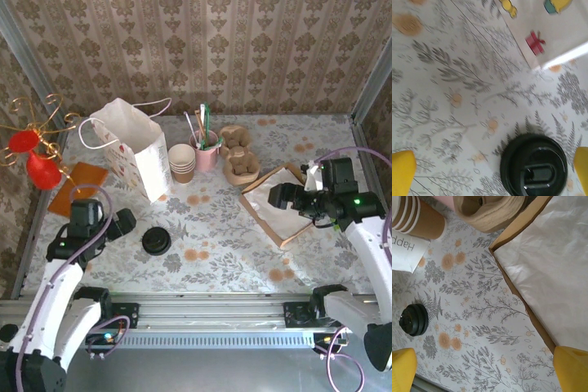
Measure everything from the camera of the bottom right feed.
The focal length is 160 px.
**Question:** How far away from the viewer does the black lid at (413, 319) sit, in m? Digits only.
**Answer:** 0.402

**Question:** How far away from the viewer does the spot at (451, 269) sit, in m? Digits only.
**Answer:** 0.385

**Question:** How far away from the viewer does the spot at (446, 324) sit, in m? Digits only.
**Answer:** 0.387

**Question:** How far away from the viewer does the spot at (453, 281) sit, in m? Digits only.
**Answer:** 0.379

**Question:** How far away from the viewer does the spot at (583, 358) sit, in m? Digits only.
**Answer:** 0.075

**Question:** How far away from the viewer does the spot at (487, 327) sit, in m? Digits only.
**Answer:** 0.325

